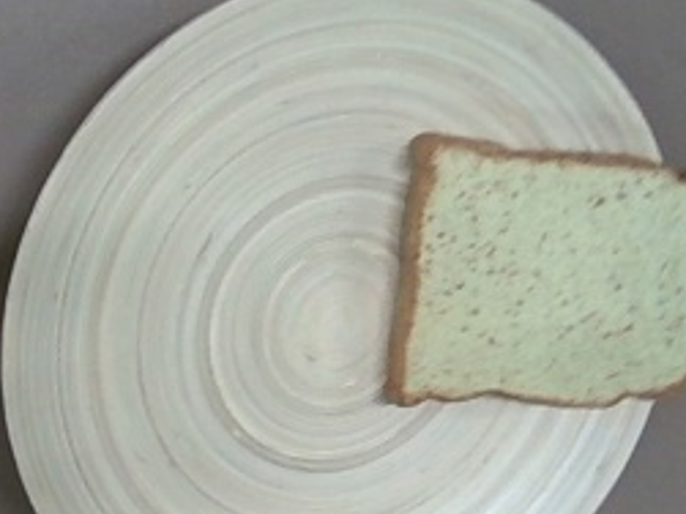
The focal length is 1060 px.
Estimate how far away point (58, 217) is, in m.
0.38
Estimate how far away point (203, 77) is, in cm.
38.9
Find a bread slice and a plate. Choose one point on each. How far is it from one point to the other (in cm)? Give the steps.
Bread slice: pixel (567, 277), depth ≈ 44.4 cm
Plate: pixel (220, 466), depth ≈ 44.9 cm
Difference in the image plane ≈ 16.6 cm
Depth difference = 44.9 - 44.4 = 0.5 cm
Total distance = sqrt(difference in the image plane^2 + depth difference^2) = sqrt(16.6^2 + 0.5^2) = 16.6 cm
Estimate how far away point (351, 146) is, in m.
0.43
